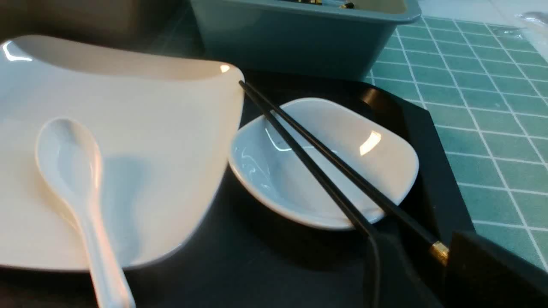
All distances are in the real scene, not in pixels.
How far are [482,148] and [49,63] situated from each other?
424 millimetres

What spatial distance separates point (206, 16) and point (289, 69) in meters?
0.099

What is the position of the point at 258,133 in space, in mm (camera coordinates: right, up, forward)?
(-19, 22, 311)

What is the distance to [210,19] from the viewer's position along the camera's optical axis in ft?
1.209

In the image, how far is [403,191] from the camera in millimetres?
272

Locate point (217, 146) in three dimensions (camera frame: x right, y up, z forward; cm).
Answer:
(-5.0, 1.1, 30.2)

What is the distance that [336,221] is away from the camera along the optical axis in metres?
0.246

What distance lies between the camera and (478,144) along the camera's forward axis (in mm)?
381

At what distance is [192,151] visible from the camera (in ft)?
1.004

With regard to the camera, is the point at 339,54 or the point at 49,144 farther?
the point at 339,54

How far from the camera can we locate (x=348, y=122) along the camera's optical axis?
12.87 inches

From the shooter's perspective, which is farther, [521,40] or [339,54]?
[521,40]

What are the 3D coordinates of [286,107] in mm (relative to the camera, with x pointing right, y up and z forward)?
(4, 46, 330)

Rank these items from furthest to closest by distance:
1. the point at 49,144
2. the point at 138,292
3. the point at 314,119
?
the point at 314,119 > the point at 49,144 > the point at 138,292

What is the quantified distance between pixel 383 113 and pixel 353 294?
197 mm

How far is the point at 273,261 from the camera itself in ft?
0.822

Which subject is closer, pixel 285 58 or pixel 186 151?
pixel 186 151

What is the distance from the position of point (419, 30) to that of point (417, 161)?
0.348 metres

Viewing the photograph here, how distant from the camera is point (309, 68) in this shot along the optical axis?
0.408 metres

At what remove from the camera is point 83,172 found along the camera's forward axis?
271mm

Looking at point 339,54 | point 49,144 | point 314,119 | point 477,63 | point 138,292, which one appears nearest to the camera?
point 138,292

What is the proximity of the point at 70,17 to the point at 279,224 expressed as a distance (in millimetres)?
293

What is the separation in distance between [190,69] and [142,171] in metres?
0.138
